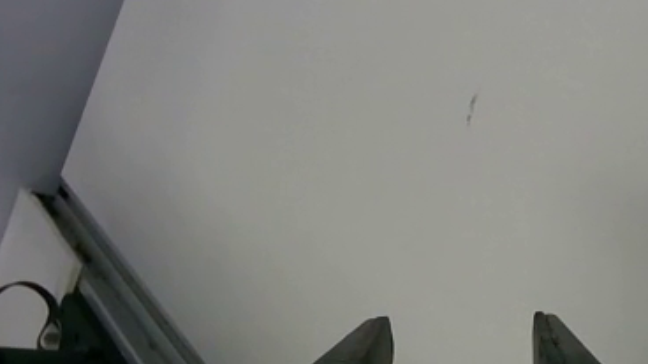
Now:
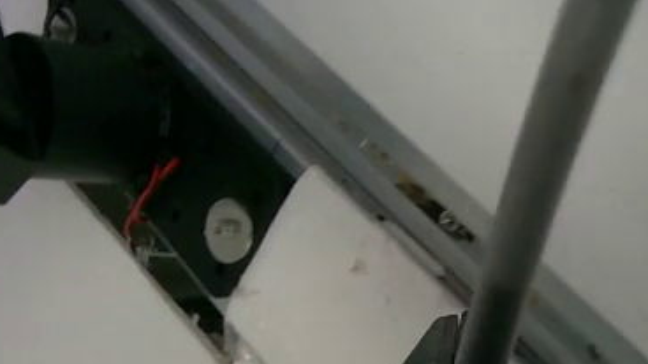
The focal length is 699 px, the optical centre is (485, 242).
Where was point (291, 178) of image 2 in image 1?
out of view
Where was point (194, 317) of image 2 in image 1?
out of view
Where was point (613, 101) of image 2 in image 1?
hidden
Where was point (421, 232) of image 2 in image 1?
out of view
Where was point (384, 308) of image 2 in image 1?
out of view
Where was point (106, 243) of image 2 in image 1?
out of view
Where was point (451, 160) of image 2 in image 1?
out of view
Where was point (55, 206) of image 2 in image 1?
out of view
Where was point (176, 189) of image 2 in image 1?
out of view
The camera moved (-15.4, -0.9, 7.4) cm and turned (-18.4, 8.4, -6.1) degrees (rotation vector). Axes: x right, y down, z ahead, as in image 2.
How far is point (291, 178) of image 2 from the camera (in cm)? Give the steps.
In image 1: out of view, so can't triangulate
Estimated depth ~ 30.2 cm
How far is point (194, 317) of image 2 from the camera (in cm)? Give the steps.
In image 1: out of view, so can't triangulate
Estimated depth ~ 35.9 cm
